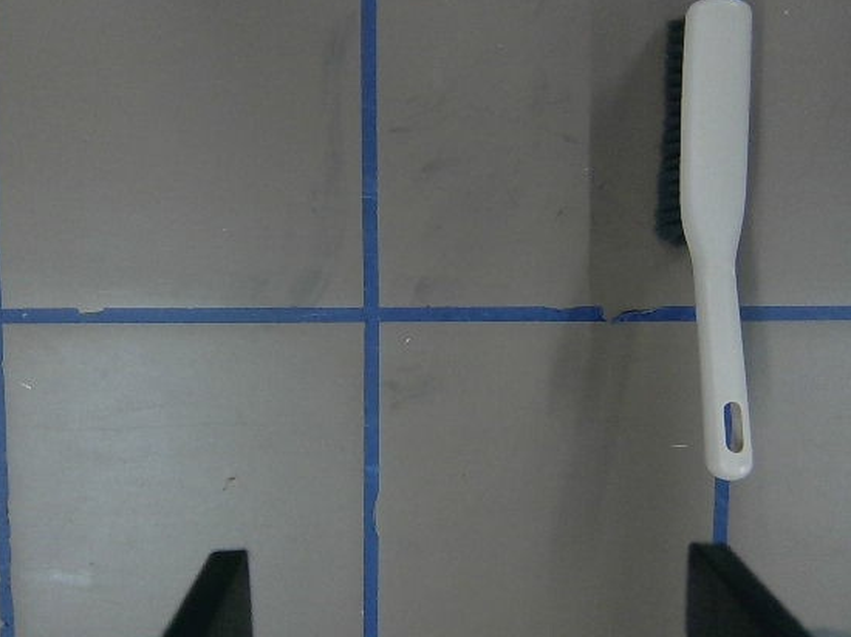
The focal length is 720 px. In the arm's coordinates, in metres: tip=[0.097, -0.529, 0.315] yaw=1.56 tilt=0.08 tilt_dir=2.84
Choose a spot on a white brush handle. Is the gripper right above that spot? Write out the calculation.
White brush handle: pixel (720, 23)
Spot straight below the gripper: (421, 384)
Gap right in the image ≈ 0.175 m
Gap up in the image ≈ 0.214 m
Image right, in the arm's axes = (cos(yaw), sin(yaw)) = (cos(1.56), sin(1.56)) = (0.011, 1.000)
Image up, in the arm's axes = (-sin(yaw), cos(yaw)) = (-1.000, 0.011)
Move = gap right · image right + gap up · image up = 0.175 · (0.011, 1.000) + 0.214 · (-1.000, 0.011) = (-0.212, 0.177) m
Target = tip + move = (0.097, -0.529) + (-0.212, 0.177) = (-0.115, -0.352) m
Length of the move = √((-0.212)² + 0.177²) = 0.276 m
Lined up (within 0.02 m)? 0.276 ≥ 0.02, so no
